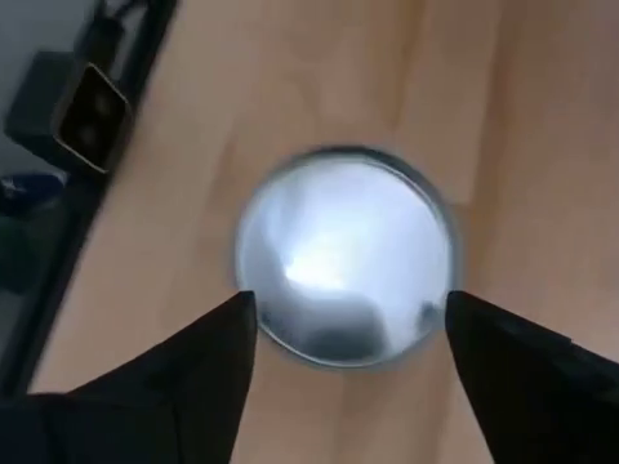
[request] how much deeper in the frame is the spot at (32, 93) than the spot at (520, 423)
(in m)
[reply] 0.115 meters
[request] how much deeper in the frame is the spot at (151, 213) than the spot at (397, 423)
(in m)
[reply] 0.031 meters
[request] Roughly how far is the spot at (346, 121) from the spot at (8, 377) in the actual scene? (in m)
[reply] 0.221 meters
[request] What depth would a depth sensor at the camera report for the spot at (346, 121)? (in m)
[reply] 0.239 meters
[request] How far is the spot at (8, 377) from where the picture was taken? (in m)
[reply] 0.211 meters
[request] Calculate the distance from the spot at (397, 423) to the spot at (32, 93). (in m)
[reply] 0.227 meters
[request] Give the depth of the spot at (610, 306) relative to the camera. (in m)
[reply] 0.209 meters
[request] distance the spot at (151, 213) and the spot at (610, 306)
(in m)
[reply] 0.246 meters
